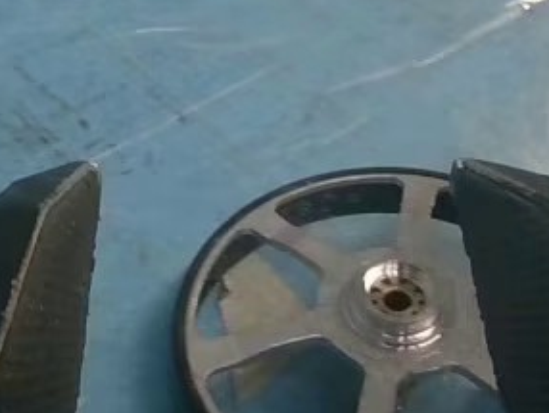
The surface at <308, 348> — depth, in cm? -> 16.4 centimetres
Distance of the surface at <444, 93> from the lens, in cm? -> 24.5 centimetres
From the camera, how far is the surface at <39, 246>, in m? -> 0.077 metres
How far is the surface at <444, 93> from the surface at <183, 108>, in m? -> 0.088 metres
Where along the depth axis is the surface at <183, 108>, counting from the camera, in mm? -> 208 millimetres
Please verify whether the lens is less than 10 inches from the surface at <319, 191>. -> Yes
